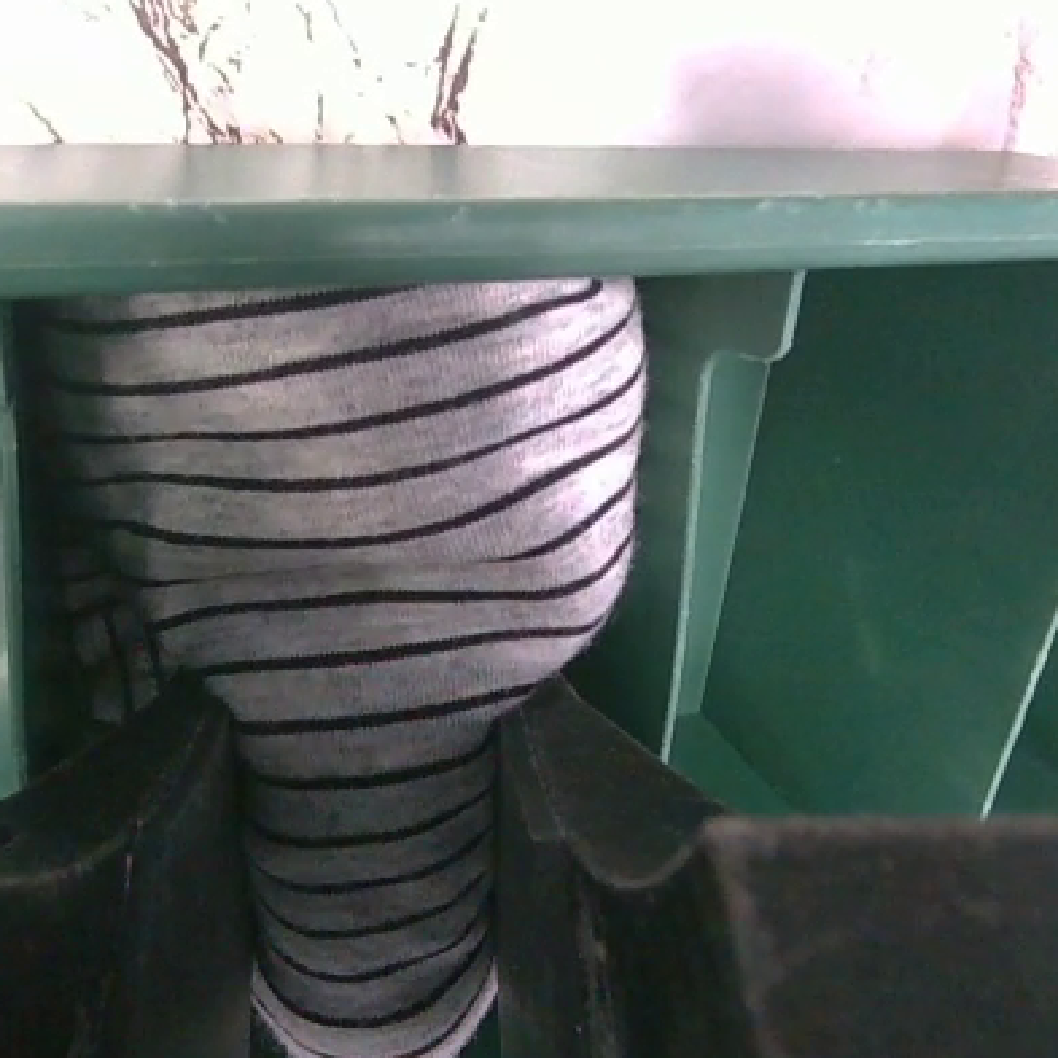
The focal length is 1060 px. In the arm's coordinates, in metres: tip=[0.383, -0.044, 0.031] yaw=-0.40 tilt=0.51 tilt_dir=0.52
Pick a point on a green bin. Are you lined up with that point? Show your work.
Green bin: at (975, 585)
Going straight down, the gripper lands at: (340, 548)
Offset right in the image ~ 0.079 m
Offset up in the image ~ 0.006 m, after correcting for the viewing angle (in raw pixels, the point is below the landing spot)
Image right, in the arm's axes = (cos(yaw), sin(yaw)) = (cos(-0.40), sin(-0.40)) = (0.921, -0.389)
Image up, in the arm's axes = (-sin(yaw), cos(yaw)) = (0.389, 0.921)
Move = offset right * image right + offset up * image up = 0.079 * (0.921, -0.389) + 0.006 * (0.389, 0.921) = (0.075, -0.025) m
Target = tip + move = (0.383, -0.044) + (0.075, -0.025) = (0.458, -0.069) m
Length of the move = sqrt(0.075**2 + (-0.025)**2) = 0.079 m
Lined up (within 0.02 m)? 0.079 >= 0.02, so no
